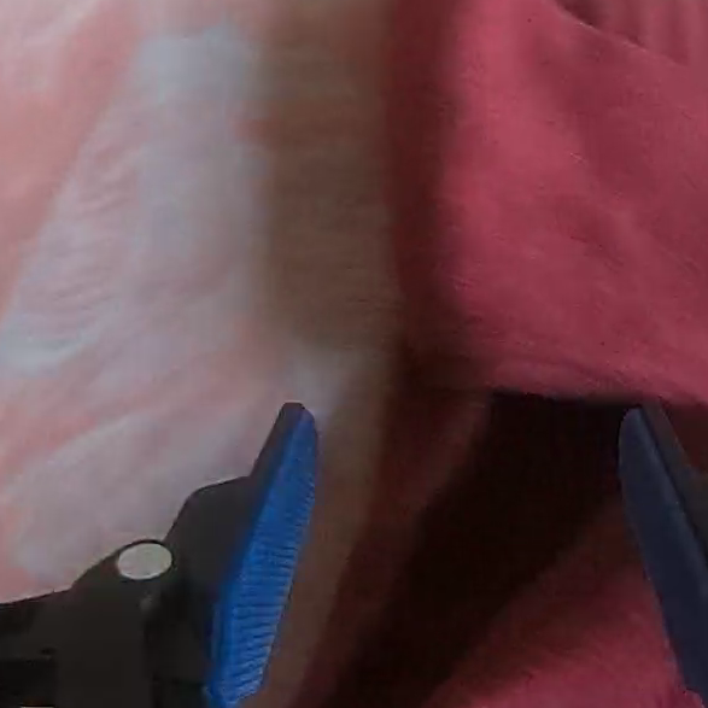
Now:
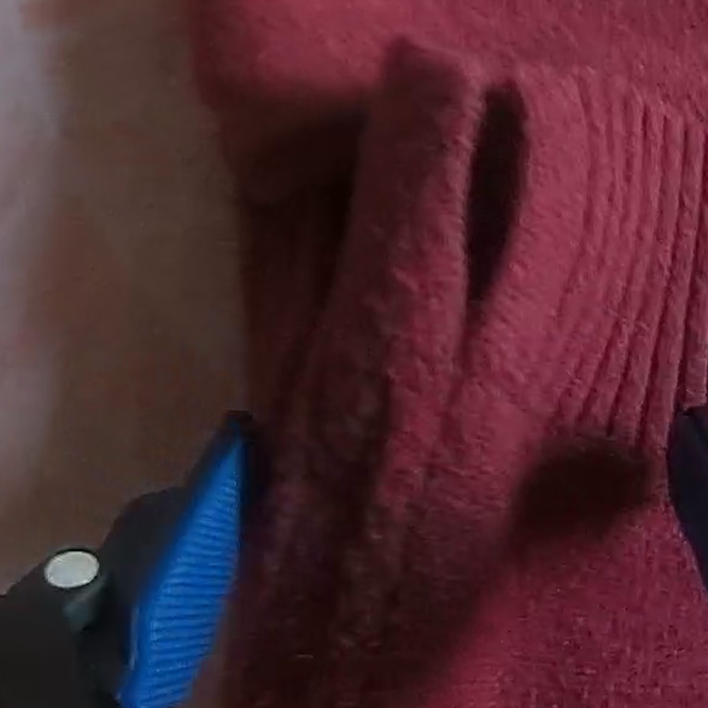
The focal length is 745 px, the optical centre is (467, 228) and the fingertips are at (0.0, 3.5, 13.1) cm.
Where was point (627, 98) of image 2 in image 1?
[683, 377]
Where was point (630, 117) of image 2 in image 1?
[681, 391]
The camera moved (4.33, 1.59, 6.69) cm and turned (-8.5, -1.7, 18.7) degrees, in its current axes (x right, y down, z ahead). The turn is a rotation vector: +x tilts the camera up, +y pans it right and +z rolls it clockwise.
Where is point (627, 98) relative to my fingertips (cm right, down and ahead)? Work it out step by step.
Same point in image 1: (683, 377)
Lens distortion: too large to triangulate
Depth ≈ 14.4 cm
Right of the camera = (x - centre x) · depth / focal length = (627 - 467) · 14.4 / 745 = 3.1 cm
Down from the camera = (y - centre y) · depth / focal length = (98 - 228) · 14.4 / 745 = -2.5 cm
From the fingertips = (right, down, depth) - fingertips = (3.1, -2.5, 14.4) - (0.0, 3.5, 13.1) = (3.1, -6.0, 1.3) cm
Between the fingers? no
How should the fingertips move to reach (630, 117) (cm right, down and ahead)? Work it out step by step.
Same point in image 1: (681, 391)
Lens distortion: too large to triangulate
Depth ≈ 14.2 cm
Right of the camera = (x - centre x) · depth / focal length = (630 - 467) · 14.2 / 745 = 3.1 cm
Down from the camera = (y - centre y) · depth / focal length = (117 - 228) · 14.2 / 745 = -2.1 cm
From the fingertips = (right, down, depth) - fingertips = (3.1, -2.1, 14.2) - (0.0, 3.5, 13.1) = (3.1, -5.6, 1.1) cm
Between the fingers? no
